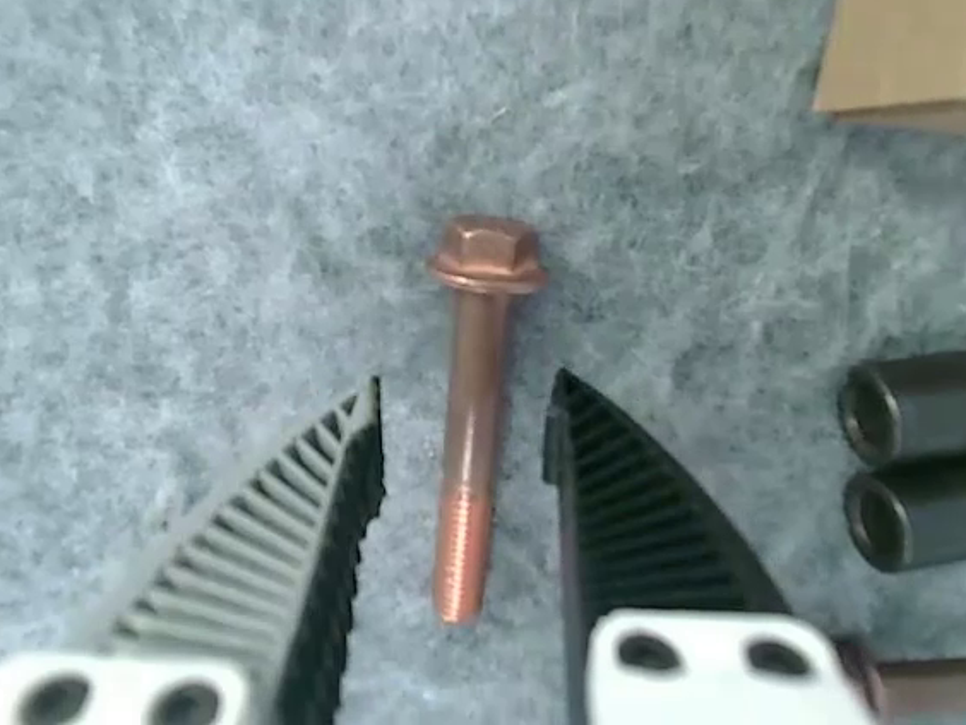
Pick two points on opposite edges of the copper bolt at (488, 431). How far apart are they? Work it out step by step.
True span ≈ 6.0 cm
Edges: (486, 218), (490, 552)
Span in pixels = √((490 − 486)² + (552 − 218)²) = 334 px
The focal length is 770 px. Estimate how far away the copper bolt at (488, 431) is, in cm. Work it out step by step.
Depth = focal length × true span / span in pixels = 770 × 6.0 / 334 = 13.8 cm
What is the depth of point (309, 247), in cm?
12.9
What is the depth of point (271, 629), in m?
0.082
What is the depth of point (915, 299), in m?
0.134
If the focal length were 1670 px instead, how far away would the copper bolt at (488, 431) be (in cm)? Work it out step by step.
Depth = focal length × true span / span in pixels = 1670 × 6.0 / 334 = 30.0 cm
